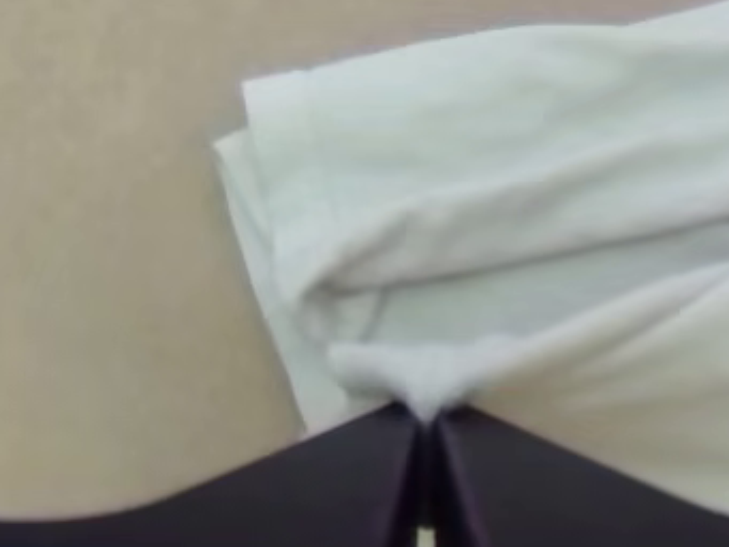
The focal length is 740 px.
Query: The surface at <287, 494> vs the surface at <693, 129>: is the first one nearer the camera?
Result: yes
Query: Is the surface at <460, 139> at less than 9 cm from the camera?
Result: no
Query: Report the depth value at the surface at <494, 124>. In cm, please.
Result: 23
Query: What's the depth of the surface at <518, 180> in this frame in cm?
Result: 22
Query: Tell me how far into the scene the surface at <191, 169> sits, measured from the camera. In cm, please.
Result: 25
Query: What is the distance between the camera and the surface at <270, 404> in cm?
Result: 23
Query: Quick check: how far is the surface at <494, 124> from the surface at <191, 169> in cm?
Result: 10
